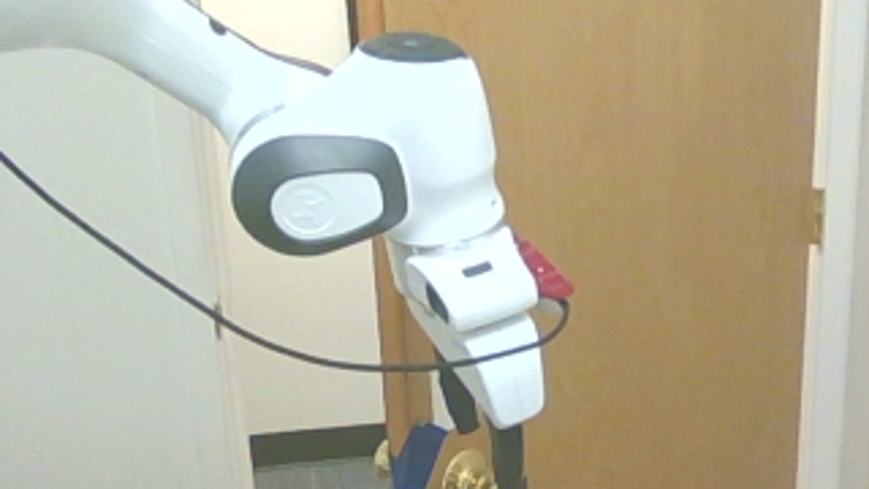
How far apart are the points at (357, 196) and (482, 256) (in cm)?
10.1
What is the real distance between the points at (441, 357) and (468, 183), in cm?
20.4
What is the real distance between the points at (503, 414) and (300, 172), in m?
0.21
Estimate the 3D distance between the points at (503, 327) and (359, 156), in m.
0.15
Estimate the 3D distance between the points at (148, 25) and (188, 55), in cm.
3.2
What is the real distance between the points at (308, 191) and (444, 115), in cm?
9.8
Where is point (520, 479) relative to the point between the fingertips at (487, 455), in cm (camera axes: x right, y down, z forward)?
2.9, 1.3, -3.8
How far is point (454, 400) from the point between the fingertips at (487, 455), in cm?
5.3
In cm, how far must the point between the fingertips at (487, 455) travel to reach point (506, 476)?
5.3
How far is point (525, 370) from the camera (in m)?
0.72
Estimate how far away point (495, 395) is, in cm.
72.1
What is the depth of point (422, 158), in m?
0.69
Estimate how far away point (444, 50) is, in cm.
67.9
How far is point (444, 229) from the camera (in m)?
0.72
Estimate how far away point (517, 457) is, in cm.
81.5
